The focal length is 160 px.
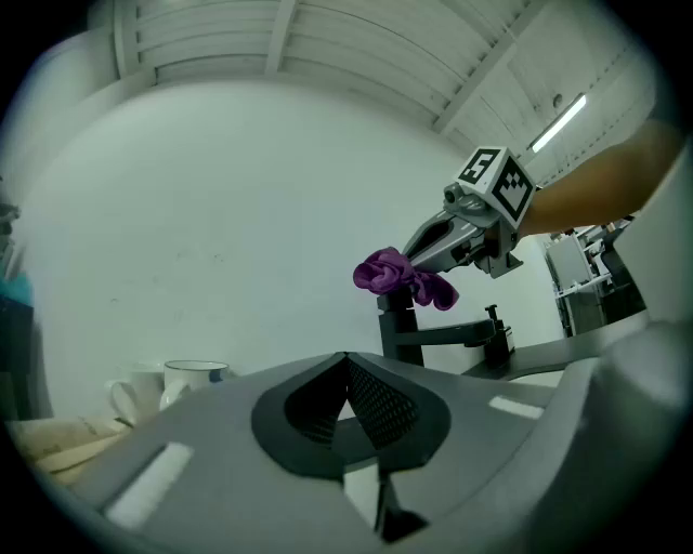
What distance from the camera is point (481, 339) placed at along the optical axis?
0.360ft

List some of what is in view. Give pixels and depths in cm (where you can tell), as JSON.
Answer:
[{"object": "faucet", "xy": [406, 331]}, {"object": "cloth", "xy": [392, 273], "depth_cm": 17.7}]

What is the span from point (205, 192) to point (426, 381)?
0.440 metres

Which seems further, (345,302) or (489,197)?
(345,302)

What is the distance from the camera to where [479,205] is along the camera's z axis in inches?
6.05

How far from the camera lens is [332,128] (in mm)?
523

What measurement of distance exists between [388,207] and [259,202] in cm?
31.3

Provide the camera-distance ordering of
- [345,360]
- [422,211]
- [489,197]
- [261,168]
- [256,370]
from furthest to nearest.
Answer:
[422,211]
[261,168]
[256,370]
[489,197]
[345,360]

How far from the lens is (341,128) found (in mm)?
547

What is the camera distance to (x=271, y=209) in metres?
0.292

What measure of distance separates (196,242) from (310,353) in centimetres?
26.6

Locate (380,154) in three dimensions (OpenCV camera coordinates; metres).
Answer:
(0.134, -0.473, 0.546)

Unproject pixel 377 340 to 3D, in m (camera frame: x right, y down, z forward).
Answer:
(0.054, 0.113, 0.269)

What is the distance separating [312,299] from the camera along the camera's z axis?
0.258m

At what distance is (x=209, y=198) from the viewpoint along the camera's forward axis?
0.833ft

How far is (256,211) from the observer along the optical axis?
0.279 meters

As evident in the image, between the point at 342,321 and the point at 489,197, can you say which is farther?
the point at 342,321

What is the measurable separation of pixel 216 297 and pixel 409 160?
84.6 centimetres
